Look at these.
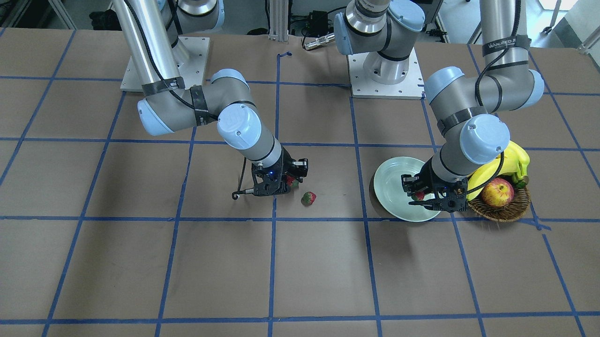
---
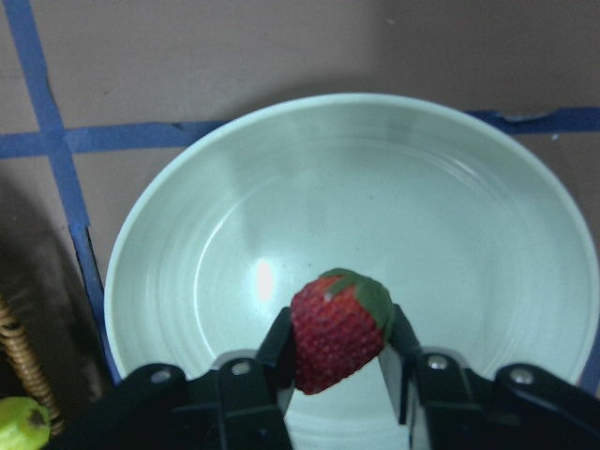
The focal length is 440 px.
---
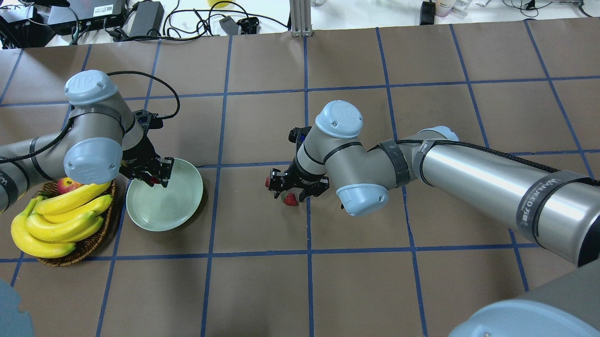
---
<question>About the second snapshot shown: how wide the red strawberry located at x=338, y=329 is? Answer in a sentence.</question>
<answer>I'd say 31 millimetres.</answer>
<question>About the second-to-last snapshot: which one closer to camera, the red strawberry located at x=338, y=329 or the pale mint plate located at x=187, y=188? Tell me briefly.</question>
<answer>The red strawberry, I think.</answer>
